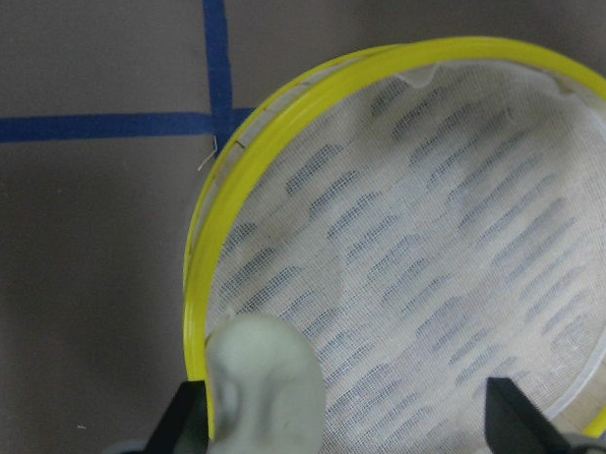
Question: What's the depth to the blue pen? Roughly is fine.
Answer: not in frame

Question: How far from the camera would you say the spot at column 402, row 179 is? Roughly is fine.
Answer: 21 cm

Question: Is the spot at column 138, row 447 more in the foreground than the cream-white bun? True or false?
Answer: false

